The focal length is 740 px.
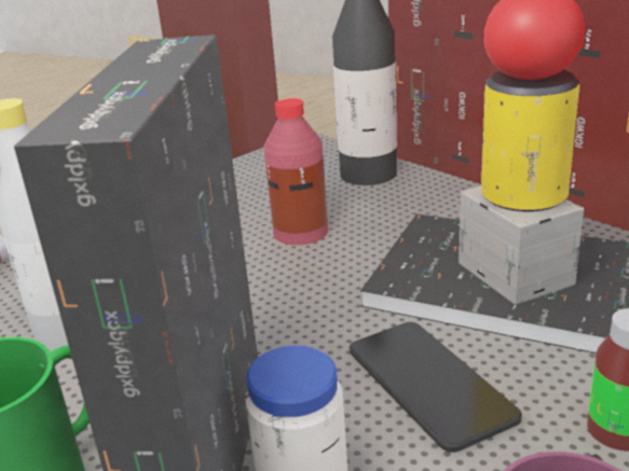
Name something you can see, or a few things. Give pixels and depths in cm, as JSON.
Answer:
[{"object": "can", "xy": [529, 140], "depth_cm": 61.5}, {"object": "mug", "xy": [9, 447], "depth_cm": 44.6}, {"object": "bottle", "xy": [628, 382], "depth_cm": 50.4}]

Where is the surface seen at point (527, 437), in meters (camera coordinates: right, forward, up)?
(0.155, 0.548, -0.147)

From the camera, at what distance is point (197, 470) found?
0.413m

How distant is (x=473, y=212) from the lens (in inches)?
27.05

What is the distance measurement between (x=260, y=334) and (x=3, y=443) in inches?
10.97

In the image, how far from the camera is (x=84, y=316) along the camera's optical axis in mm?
364

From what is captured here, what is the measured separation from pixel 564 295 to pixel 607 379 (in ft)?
0.549

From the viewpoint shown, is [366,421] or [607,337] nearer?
[607,337]

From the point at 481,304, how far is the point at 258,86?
2.064 meters

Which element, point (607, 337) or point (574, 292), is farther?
point (574, 292)

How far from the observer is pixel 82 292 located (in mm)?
357

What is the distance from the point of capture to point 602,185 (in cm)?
103.2

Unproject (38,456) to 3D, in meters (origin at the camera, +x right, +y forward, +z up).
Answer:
(-0.177, 0.463, -0.142)

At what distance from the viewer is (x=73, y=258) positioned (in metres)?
0.347

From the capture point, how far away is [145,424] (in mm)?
395

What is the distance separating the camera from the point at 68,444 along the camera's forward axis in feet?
1.607

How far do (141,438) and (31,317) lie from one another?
1.033 ft

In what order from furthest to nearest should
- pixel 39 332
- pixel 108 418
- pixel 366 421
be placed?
pixel 39 332 → pixel 366 421 → pixel 108 418
